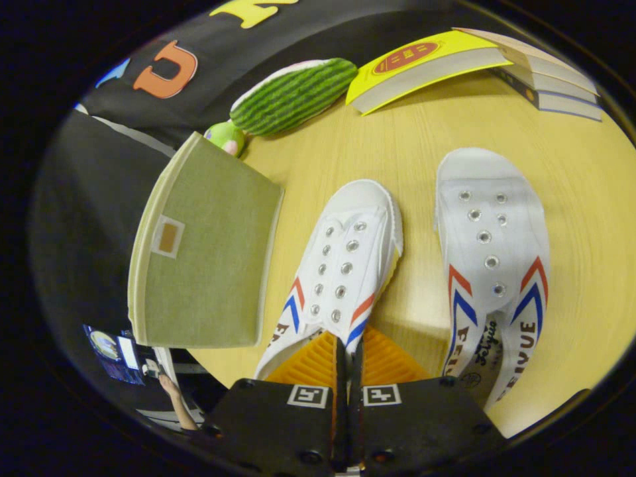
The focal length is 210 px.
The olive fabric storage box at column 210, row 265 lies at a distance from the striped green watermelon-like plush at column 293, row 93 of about 33.8 centimeters.
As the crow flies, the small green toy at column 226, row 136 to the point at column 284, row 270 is 45.2 centimeters.
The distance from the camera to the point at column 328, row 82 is 28.1 centimeters.
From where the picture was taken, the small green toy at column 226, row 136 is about 46.2 centimeters away.
